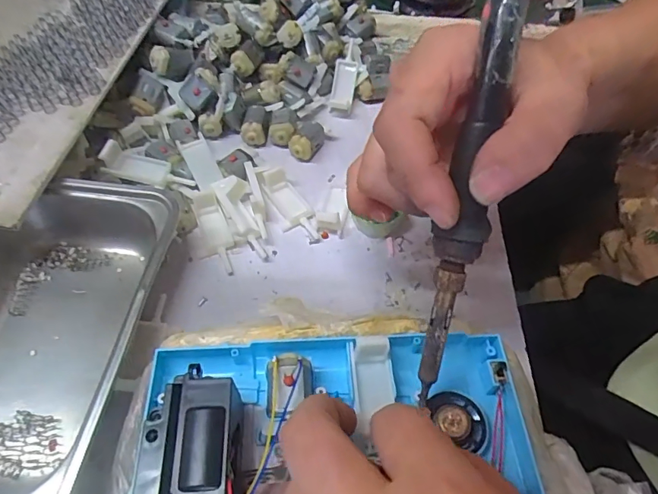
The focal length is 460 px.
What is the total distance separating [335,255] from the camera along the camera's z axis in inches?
11.72

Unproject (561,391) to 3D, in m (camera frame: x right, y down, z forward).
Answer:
(0.156, 0.097, 0.310)

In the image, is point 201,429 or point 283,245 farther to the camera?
point 283,245

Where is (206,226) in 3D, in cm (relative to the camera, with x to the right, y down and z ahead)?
(-8.1, -1.3, 30.4)

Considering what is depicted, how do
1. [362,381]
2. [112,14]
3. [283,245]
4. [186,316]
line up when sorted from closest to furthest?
[362,381] → [186,316] → [283,245] → [112,14]

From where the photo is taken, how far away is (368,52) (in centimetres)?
38.8

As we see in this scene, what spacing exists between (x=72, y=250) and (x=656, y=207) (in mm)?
731

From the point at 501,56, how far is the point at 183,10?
0.979ft

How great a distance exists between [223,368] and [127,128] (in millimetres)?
202

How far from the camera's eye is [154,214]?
265 millimetres

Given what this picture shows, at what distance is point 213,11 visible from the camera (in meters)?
0.389

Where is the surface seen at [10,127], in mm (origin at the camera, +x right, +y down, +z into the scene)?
(-193, -72, 279)

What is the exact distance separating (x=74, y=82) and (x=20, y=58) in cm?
4.3

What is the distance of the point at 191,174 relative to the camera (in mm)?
308

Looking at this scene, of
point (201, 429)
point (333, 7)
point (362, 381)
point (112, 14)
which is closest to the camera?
point (201, 429)

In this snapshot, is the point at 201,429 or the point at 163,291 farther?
the point at 163,291

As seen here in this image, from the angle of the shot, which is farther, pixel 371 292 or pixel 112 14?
pixel 112 14

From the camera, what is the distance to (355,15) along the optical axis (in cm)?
40.7

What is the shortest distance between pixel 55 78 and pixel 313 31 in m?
0.195

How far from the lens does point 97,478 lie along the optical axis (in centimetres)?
22.0

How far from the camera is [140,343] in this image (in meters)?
0.250

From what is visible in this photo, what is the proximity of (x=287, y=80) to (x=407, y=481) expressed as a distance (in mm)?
308

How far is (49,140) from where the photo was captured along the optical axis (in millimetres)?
274
